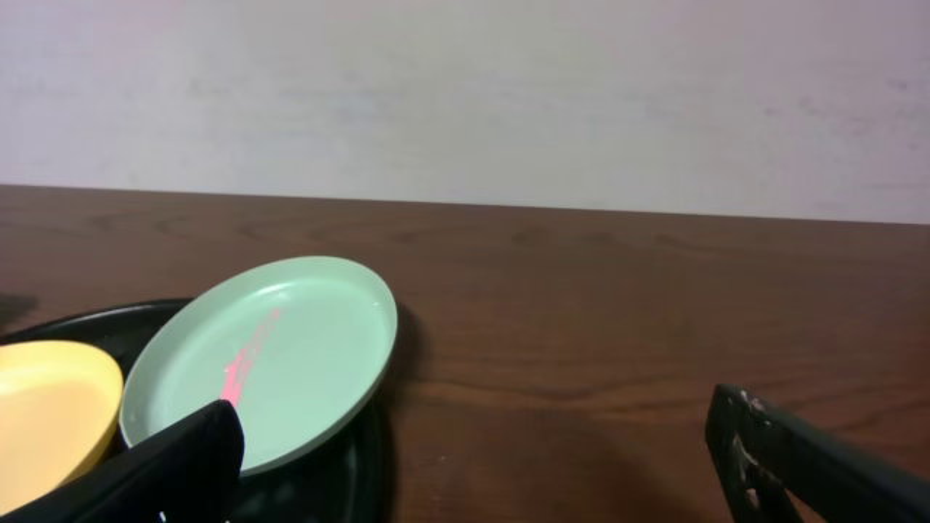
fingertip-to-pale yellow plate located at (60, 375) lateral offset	0.288 m left
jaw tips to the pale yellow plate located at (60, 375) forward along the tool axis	0.196 m
